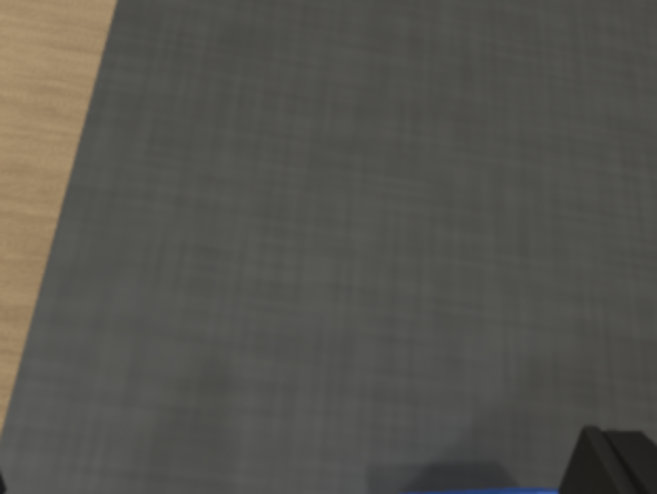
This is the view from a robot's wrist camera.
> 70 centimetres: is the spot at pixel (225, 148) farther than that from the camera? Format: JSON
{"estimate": false}
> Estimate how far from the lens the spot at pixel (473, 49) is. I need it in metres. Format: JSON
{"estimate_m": 0.315}
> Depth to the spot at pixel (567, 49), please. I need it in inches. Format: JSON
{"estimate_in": 12.9}
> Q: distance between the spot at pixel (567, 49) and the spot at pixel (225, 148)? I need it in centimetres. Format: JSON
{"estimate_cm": 19.5}
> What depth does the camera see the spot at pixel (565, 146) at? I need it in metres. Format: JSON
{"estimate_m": 0.303}
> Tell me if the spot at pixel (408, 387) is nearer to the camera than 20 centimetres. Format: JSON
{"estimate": false}
